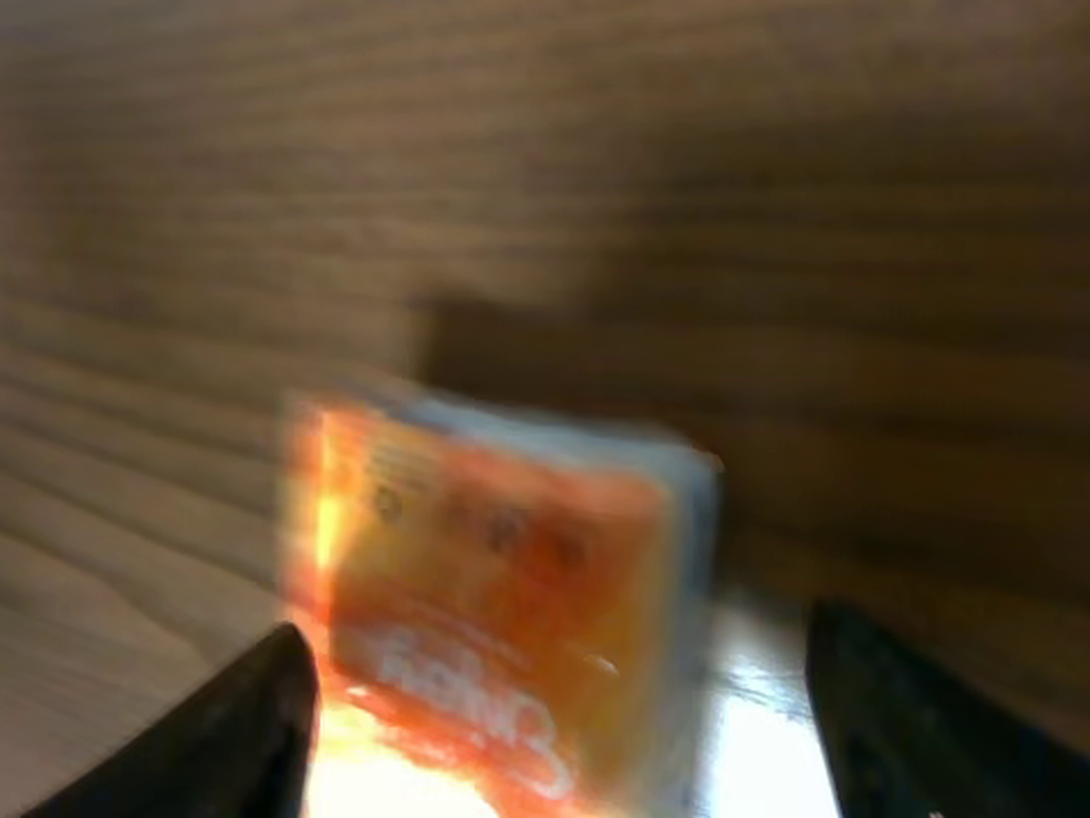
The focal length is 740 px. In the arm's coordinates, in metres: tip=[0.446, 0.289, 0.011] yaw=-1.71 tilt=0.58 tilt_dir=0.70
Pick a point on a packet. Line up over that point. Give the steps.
Packet: at (505, 594)
Spot straight below the gripper: (539, 676)
Error right in the picture ≈ 0.000 m
Error up in the picture ≈ 0.013 m
Picture right, in the arm's axes = (cos(yaw), sin(yaw)) = (cos(-1.71), sin(-1.71)) = (-0.139, -0.990)
Picture up, in the arm's axes = (-sin(yaw), cos(yaw)) = (0.990, -0.139)
Move = error right × picture right + error up × picture up = 0.000 × (-0.139, -0.990) + 0.013 × (0.990, -0.139) = (0.013, -0.002) m
Goal = tip + move = (0.446, 0.289) + (0.013, -0.002) = (0.459, 0.287) m
Distance to move = √(0.013² + (-0.002)²) = 0.013 m
Lined up already (within 0.02 m)? 0.013 < 0.02, so yes
